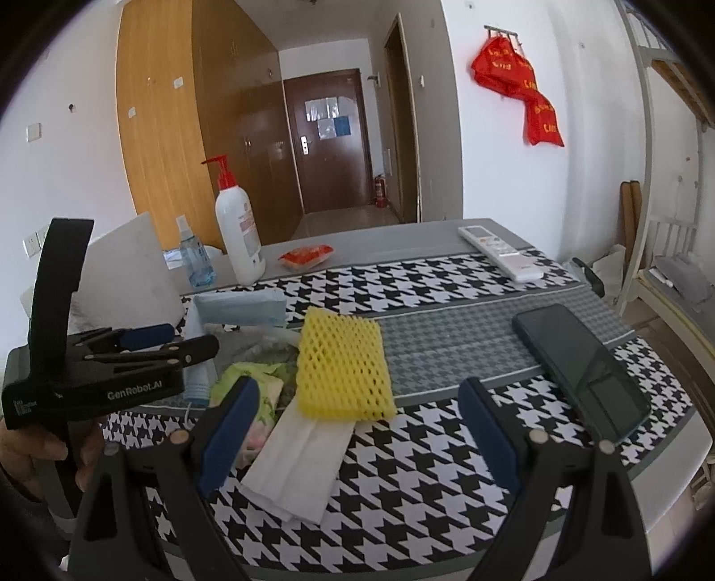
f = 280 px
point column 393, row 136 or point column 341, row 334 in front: point column 341, row 334
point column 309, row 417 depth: 0.17m
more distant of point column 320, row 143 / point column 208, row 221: point column 320, row 143
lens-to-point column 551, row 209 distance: 1.22m
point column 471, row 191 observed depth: 1.19m
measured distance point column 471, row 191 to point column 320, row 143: 2.81m
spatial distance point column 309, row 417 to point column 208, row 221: 1.47m
